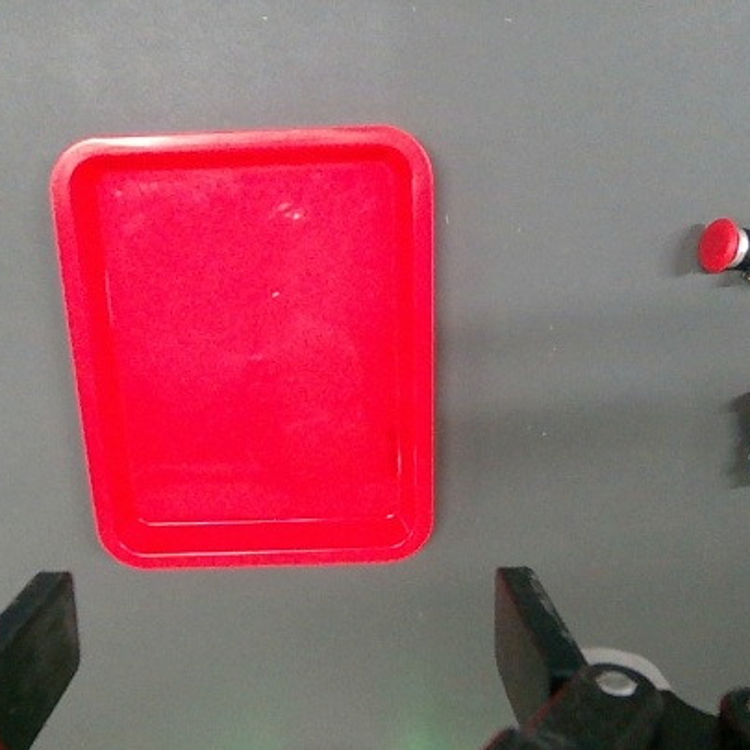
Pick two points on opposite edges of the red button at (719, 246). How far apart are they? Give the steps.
Physical size ≈ 3.8 cm
Opposite edges: (719, 219), (719, 271)
Size in pixels = 271 - 219 = 52 px
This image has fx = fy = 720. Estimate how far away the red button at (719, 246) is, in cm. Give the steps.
Distance from the camera = focal length · physical size / size in pixels = 720 · 3.8 / 52 = 52.6 cm
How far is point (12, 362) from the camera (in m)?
0.56
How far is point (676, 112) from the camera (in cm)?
51.0
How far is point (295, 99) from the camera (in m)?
0.51
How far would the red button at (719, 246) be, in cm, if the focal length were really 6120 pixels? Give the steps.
Distance from the camera = focal length · physical size / size in pixels = 6120 · 3.8 / 52 = 447.2 cm
